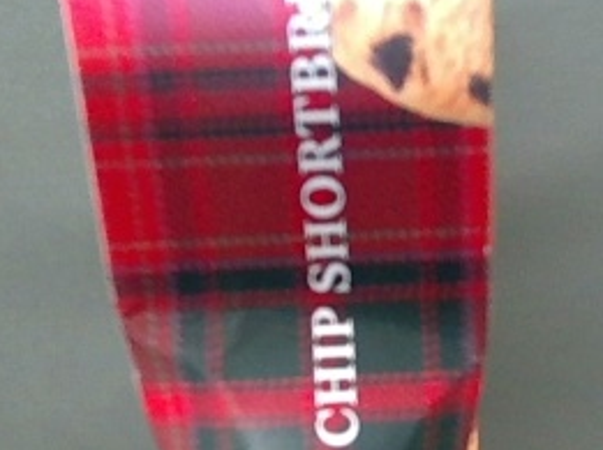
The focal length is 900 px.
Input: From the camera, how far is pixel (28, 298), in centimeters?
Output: 29.1 cm.
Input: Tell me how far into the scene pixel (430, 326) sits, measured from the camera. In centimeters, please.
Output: Roughly 8.1 cm from the viewpoint.
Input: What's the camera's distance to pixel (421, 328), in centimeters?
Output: Approximately 8.1 cm.
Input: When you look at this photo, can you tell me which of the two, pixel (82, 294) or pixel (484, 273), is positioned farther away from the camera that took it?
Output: My answer is pixel (82, 294).
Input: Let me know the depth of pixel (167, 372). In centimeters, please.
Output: The depth is 8.4 cm.
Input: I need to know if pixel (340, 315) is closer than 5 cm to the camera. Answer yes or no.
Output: no
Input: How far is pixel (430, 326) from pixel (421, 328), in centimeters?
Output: Straight line: 0.1 cm.
